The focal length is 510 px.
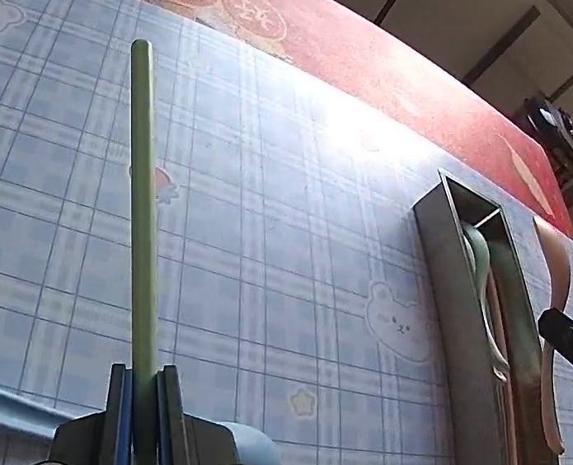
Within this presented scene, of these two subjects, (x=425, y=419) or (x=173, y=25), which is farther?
(x=173, y=25)

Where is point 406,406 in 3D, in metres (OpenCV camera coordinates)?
(0.081, 0.106, 0.304)

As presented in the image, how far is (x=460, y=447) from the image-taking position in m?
0.310

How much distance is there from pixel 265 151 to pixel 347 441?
0.195m

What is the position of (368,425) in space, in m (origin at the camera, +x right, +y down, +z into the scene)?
(0.052, 0.109, 0.278)

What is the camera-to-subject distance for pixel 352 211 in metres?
0.370

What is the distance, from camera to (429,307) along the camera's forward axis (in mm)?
369

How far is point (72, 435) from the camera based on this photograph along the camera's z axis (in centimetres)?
8.4

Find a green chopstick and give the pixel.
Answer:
(143, 228)

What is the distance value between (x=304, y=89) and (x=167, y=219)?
21.1 centimetres

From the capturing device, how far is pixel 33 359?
0.612 feet

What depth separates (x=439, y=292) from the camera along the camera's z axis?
1.228ft

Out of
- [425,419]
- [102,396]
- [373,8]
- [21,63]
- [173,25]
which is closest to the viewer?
[102,396]

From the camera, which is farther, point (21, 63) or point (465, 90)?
point (465, 90)

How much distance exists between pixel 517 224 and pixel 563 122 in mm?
1047

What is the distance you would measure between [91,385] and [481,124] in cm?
62.9

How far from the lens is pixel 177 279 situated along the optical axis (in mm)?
251

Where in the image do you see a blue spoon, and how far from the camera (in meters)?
(14, 414), 0.161 meters

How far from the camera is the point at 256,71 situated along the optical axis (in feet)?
1.302
